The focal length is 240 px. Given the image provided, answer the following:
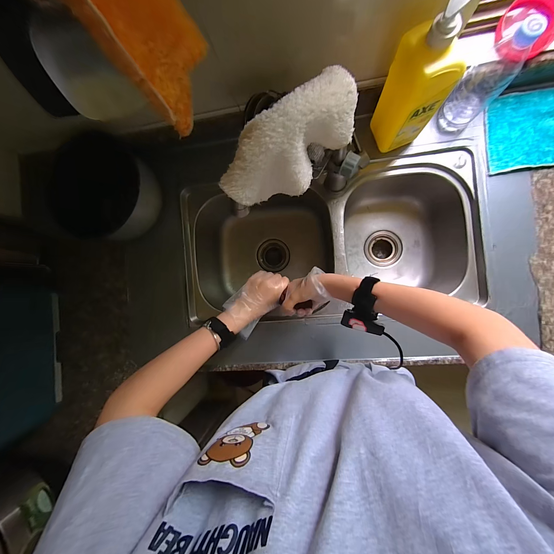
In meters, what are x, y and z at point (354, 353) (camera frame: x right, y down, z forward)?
(0.192, 0.190, 0.589)

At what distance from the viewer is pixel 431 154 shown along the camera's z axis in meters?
0.564

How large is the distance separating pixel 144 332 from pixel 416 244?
838mm

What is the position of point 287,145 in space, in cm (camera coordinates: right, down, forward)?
(1.1, -13.8, 25.0)

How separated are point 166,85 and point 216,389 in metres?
1.382

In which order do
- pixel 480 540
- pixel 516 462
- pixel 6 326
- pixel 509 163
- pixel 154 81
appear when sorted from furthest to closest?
pixel 6 326 → pixel 509 163 → pixel 154 81 → pixel 516 462 → pixel 480 540

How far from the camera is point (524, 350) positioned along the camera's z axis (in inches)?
8.76

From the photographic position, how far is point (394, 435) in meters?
0.218

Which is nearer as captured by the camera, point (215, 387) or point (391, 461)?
point (391, 461)

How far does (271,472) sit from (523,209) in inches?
27.40

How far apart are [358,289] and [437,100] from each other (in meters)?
0.353

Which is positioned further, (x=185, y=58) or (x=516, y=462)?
(x=185, y=58)

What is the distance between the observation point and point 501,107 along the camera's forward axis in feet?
1.691

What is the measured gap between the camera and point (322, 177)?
58.0cm

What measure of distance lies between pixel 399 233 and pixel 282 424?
0.667 m

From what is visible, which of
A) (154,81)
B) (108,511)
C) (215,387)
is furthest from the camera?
(215,387)

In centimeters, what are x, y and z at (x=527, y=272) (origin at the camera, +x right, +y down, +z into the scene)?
(53.9, -1.0, 51.3)

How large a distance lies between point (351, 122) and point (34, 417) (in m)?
0.990

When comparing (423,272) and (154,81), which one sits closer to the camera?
(154,81)

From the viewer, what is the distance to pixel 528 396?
192mm

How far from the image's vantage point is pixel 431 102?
0.411 m

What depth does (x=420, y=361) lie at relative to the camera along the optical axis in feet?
1.781

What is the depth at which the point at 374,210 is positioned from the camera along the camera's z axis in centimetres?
73.8
